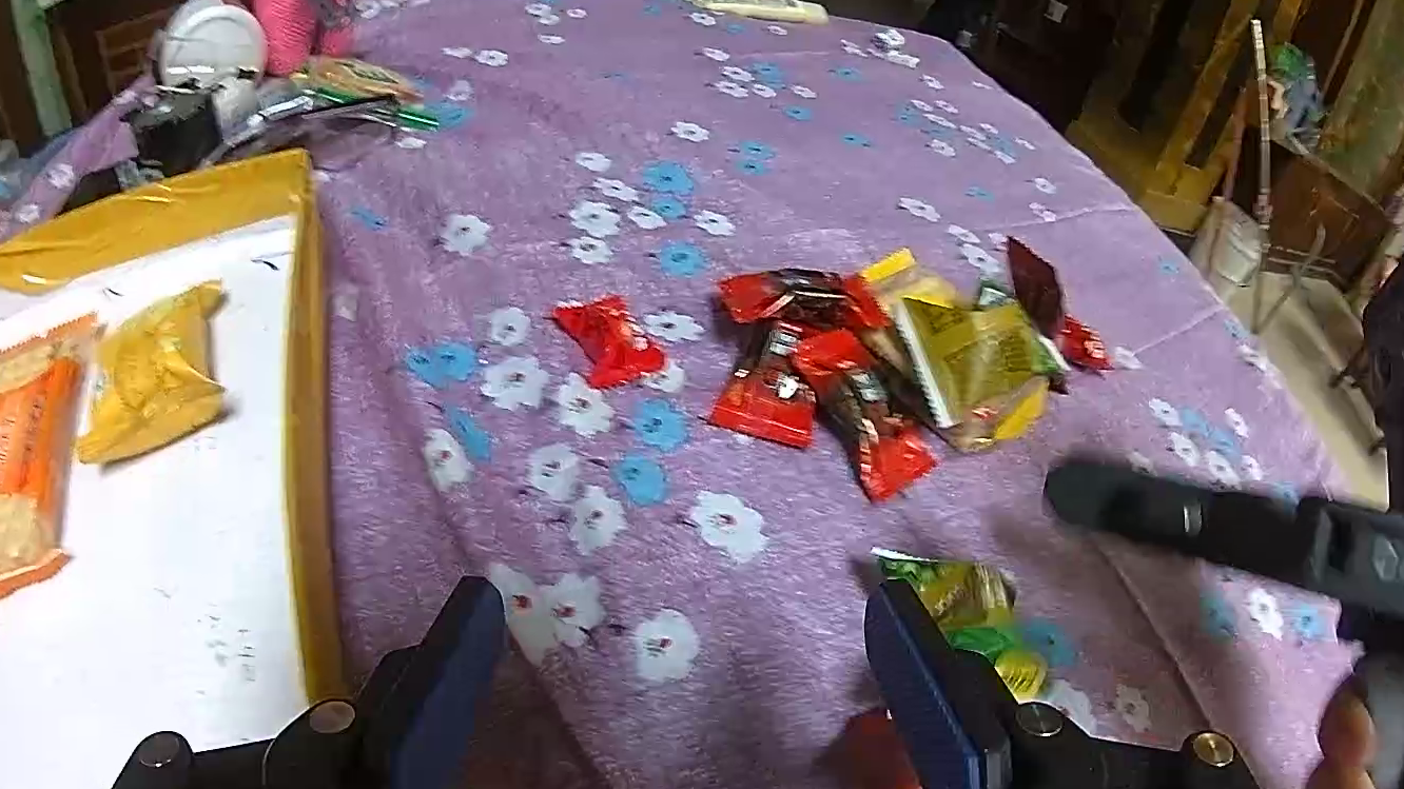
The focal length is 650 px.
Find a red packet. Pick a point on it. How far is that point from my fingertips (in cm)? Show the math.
Where the fingertips would meet: at (682, 584), depth: about 13.1 cm
Red packet: at (602, 323), depth: about 23.5 cm
Forward = object depth - fingertip depth = 23.5 - 13.1 = 10.4 cm
Right of the fingertips: about -2.9 cm
Down from the fingertips: about -6.8 cm
Distance = sqrt(forward^2 + right^2 + down^2) = sqrt(10.4^2 + (-2.9)^2 + (-6.8)^2) = 12.8 cm
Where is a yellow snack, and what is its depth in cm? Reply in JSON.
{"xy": [157, 390], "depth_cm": 16.4}
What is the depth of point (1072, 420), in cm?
25.9
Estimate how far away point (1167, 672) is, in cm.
18.0
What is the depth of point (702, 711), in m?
0.16
